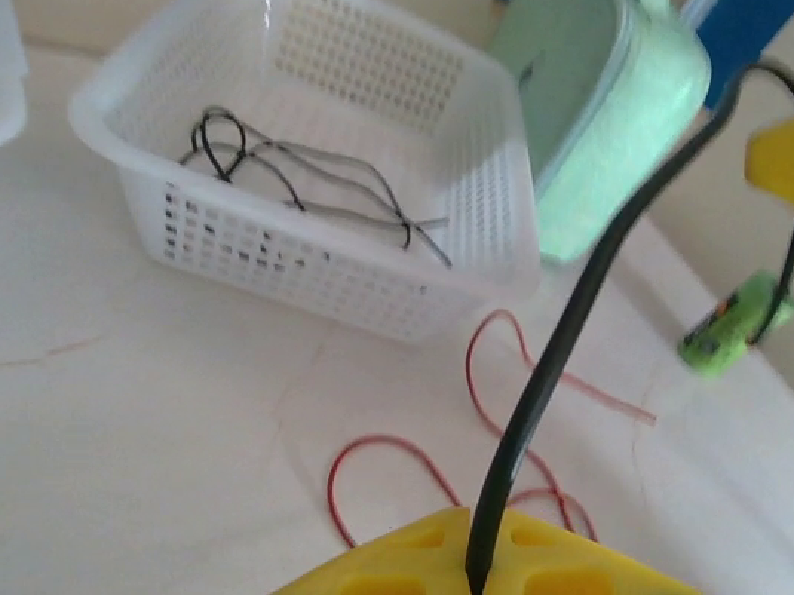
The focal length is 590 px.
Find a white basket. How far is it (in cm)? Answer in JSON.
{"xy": [318, 64], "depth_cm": 55.3}
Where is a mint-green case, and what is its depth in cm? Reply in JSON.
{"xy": [609, 66], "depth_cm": 41.6}
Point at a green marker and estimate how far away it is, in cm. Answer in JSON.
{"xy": [717, 340], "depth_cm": 55.0}
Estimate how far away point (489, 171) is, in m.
0.484
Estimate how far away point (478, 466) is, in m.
0.380
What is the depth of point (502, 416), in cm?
41.8
